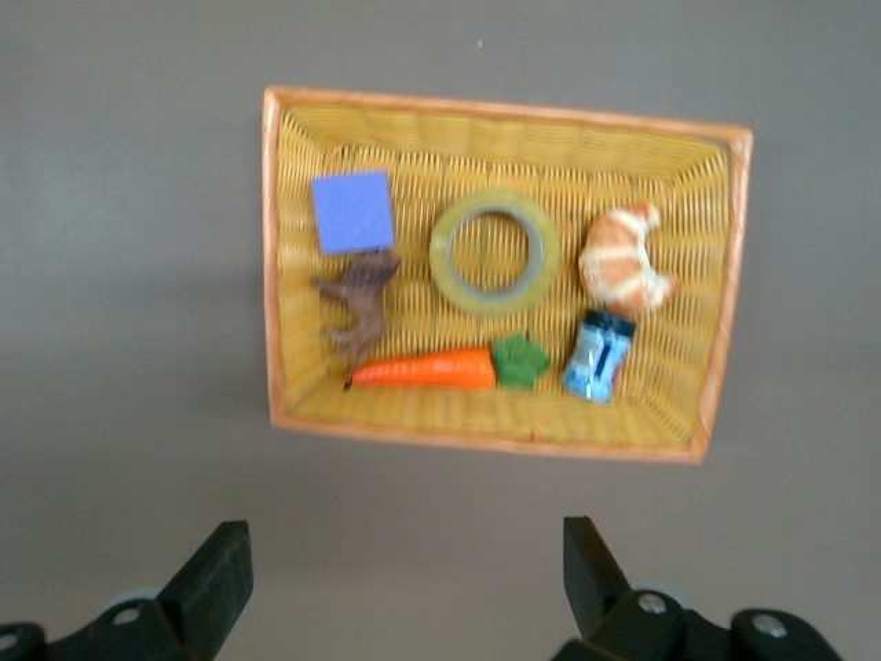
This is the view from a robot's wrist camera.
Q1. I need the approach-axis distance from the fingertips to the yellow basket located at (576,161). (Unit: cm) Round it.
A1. 32 centimeters

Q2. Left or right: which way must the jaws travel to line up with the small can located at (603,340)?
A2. right

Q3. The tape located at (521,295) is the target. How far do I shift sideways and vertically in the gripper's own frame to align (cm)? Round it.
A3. 8 centimeters to the right and 6 centimeters up

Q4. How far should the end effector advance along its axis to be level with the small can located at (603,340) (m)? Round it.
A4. 0.31 meters

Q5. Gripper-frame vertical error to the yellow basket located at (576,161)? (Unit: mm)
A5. 174 millimeters up

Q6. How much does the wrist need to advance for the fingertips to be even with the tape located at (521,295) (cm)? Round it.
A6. 31 centimeters

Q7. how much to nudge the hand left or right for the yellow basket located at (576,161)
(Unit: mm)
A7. 130 millimeters to the right

